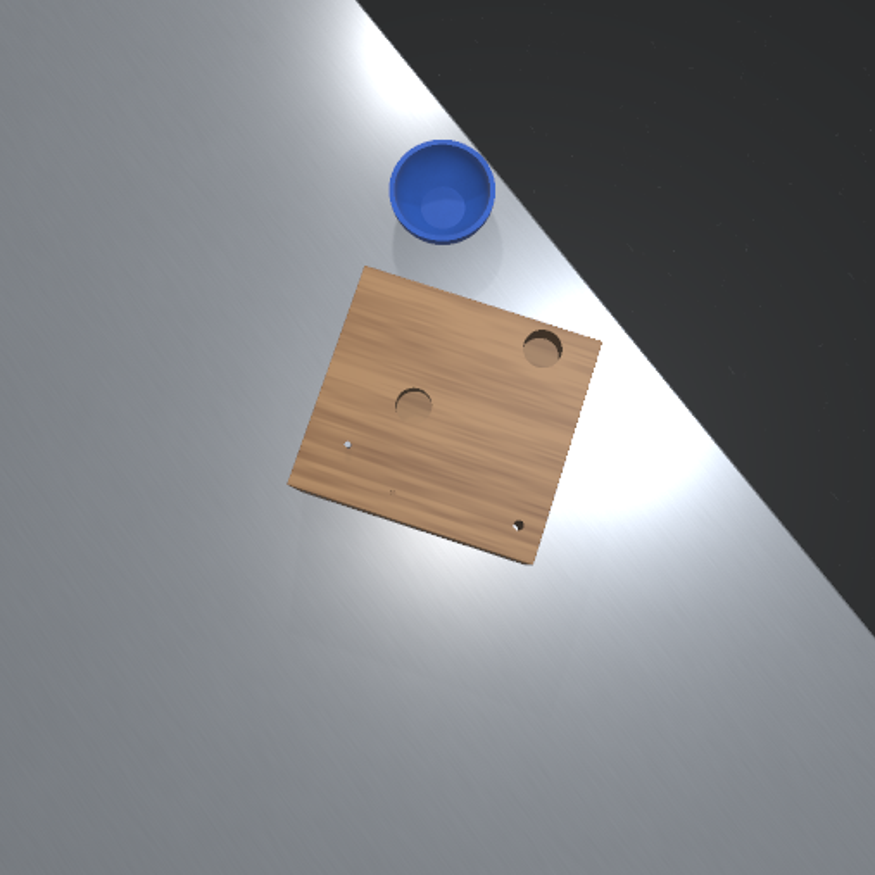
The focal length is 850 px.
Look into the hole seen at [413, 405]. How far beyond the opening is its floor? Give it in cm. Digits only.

1.3

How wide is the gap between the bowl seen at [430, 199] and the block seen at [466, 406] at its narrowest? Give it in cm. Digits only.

4.5

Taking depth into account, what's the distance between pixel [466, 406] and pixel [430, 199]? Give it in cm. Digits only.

19.9

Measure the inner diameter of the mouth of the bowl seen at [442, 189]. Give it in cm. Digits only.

7.6

